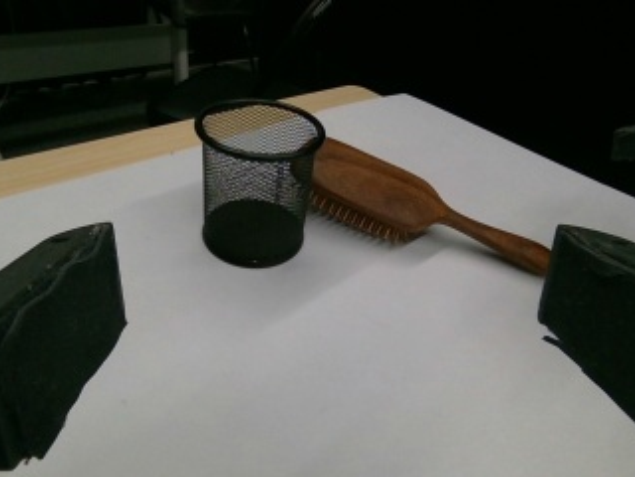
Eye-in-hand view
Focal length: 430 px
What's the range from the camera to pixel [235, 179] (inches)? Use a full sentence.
Pixel [235, 179] sits 11.1 inches from the camera.
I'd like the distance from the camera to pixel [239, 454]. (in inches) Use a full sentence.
Measured from the camera, pixel [239, 454] is 8.7 inches away.
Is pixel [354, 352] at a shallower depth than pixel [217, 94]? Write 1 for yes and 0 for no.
1
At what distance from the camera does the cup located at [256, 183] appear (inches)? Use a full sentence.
Measured from the camera, the cup located at [256, 183] is 11.0 inches away.
